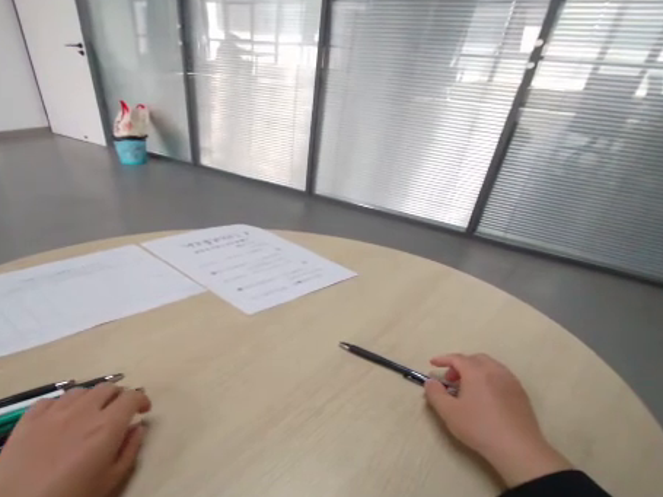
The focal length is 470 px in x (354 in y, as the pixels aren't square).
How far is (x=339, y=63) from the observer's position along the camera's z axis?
283.9 centimetres

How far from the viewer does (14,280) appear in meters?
0.60

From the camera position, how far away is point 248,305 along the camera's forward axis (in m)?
0.61

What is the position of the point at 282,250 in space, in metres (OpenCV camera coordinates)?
(-0.083, 0.006, 0.773)

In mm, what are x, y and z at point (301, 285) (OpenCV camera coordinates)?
(-45, 73, 668)

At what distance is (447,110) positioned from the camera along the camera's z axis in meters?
5.59

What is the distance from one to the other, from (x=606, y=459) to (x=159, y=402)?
0.42m

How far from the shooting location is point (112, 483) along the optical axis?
1.020ft

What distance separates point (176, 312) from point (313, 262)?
0.25 meters

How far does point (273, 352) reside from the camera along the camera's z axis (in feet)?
1.69

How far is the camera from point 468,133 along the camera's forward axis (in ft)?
15.90

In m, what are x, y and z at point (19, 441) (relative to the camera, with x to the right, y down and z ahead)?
(-0.219, 0.179, 0.300)

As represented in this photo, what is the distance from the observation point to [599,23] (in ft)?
24.39

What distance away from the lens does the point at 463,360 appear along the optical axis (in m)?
0.45
